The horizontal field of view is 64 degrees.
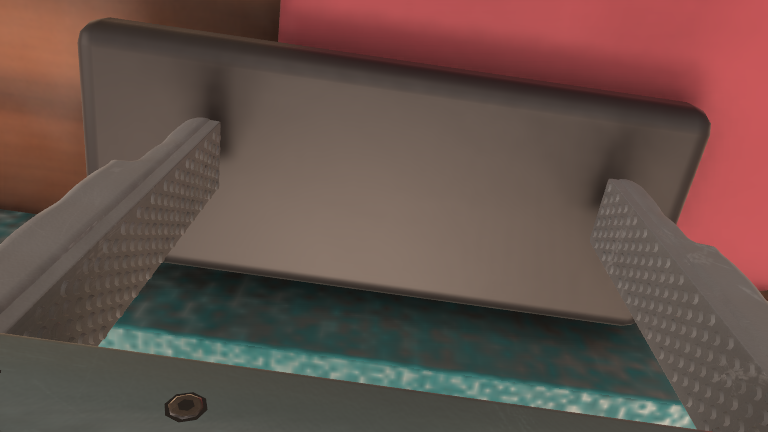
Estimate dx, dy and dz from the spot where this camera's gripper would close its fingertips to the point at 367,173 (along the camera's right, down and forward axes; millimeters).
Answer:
(-15, -4, 11)

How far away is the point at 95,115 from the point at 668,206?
204mm

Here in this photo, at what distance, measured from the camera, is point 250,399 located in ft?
0.24

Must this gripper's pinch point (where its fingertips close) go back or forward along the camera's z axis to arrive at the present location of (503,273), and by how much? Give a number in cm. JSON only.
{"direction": "forward", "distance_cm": 2.6}

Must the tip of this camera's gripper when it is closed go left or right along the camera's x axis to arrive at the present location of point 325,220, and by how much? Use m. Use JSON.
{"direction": "left", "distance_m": 0.030}

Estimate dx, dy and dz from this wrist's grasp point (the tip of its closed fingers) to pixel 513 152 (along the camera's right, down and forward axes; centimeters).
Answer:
(3.6, -1.1, 0.6)

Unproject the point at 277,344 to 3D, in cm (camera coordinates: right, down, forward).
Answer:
(-3.9, 4.7, 22.5)

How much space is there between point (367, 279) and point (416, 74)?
0.08m

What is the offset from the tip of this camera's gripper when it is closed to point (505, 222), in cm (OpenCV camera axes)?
(3.5, 1.4, 1.7)

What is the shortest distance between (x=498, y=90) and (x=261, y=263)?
10.8cm

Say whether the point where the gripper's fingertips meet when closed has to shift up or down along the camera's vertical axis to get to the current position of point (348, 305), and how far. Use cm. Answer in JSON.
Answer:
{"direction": "down", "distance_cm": 4.8}

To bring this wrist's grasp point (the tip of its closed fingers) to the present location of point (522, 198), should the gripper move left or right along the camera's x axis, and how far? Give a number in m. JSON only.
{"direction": "right", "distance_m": 0.041}

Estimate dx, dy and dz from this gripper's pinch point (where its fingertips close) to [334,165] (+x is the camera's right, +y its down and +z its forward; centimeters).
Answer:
(-2.6, -0.7, 1.0)

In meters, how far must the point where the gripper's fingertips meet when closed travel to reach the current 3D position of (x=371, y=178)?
0.02

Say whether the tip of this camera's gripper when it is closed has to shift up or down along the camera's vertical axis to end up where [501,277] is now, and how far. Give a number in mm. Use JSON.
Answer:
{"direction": "down", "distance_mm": 35}

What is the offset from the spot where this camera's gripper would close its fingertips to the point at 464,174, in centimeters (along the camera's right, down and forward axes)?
(2.0, -0.3, 1.0)

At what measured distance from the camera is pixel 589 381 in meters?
0.23

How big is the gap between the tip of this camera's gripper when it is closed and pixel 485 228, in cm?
3.7

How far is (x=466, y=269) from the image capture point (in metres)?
0.23

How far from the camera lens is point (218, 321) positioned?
9.17 inches
